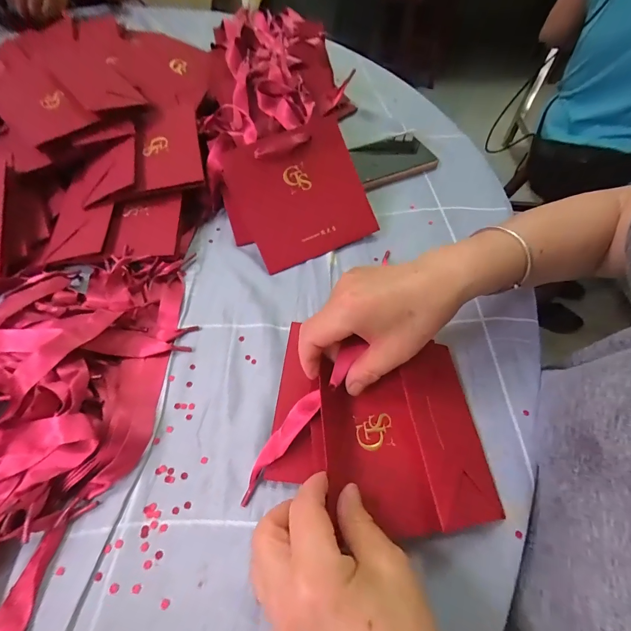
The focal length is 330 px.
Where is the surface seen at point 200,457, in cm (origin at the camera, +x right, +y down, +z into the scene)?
(-9.4, 11.5, 27.1)

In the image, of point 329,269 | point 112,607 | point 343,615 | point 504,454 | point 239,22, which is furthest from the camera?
point 239,22

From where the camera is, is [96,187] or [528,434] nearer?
[528,434]

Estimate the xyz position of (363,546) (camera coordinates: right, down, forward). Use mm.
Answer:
(27, 130, 188)

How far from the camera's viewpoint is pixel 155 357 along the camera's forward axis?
312 millimetres

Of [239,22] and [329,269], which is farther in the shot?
[239,22]

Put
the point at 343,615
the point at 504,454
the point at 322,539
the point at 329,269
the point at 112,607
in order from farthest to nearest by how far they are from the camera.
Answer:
the point at 329,269 → the point at 504,454 → the point at 112,607 → the point at 322,539 → the point at 343,615

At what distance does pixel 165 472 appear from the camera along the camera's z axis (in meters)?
0.27

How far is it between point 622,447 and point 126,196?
48.4cm

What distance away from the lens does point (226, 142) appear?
0.37 meters

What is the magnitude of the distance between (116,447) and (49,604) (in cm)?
10.1

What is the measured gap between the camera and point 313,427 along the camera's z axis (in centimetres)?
25.4

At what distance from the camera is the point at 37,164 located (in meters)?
0.38

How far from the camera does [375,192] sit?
1.435 feet

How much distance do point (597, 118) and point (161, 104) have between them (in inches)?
39.84

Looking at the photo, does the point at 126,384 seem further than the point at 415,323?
Yes

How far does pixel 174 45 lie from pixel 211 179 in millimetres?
298

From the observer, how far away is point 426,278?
0.768 ft

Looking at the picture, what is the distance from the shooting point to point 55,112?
39.3 centimetres

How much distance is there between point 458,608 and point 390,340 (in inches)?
7.39

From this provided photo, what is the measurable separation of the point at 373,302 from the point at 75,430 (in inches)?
9.24

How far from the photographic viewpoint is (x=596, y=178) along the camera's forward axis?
89.2 centimetres

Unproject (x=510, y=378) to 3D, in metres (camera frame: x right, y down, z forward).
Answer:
(0.181, 0.059, 0.310)
